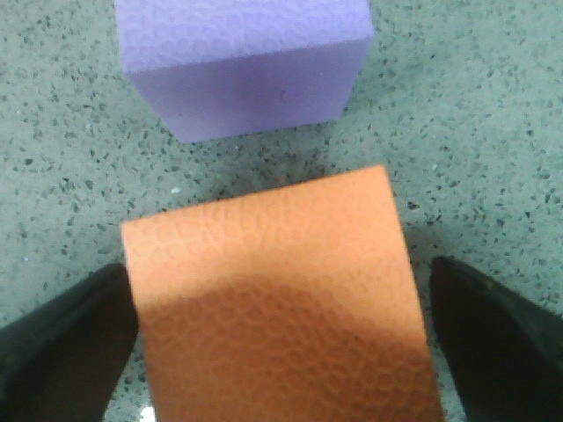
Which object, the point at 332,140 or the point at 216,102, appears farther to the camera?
the point at 332,140

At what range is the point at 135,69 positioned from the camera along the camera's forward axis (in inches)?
3.98

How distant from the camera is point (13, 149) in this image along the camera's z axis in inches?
6.26

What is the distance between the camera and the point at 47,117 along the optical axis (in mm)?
161

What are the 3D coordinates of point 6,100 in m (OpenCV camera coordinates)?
(-0.103, -0.034, 0.162)

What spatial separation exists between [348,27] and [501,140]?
8.8cm

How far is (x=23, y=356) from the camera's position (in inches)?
2.60

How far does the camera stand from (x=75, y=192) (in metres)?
0.156

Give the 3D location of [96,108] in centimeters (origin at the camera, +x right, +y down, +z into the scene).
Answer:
(-6.9, -3.1, 16.2)

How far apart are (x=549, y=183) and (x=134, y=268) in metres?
0.144

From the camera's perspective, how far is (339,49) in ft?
0.345

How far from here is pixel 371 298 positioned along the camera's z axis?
0.297ft

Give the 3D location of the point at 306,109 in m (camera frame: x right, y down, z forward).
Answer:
(0.008, -0.027, 0.142)

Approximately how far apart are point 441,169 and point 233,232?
0.094 m

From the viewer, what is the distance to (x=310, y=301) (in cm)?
9.1

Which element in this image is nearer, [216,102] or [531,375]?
[531,375]

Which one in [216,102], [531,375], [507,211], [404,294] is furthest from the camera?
[507,211]

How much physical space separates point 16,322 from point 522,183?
0.515ft

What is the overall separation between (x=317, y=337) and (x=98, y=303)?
0.146 ft

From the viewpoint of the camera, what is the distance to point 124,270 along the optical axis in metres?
0.099

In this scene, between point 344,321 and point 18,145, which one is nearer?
point 344,321

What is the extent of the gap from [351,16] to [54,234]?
0.123 metres

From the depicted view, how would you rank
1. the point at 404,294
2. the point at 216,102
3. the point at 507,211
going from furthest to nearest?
the point at 507,211 > the point at 216,102 > the point at 404,294
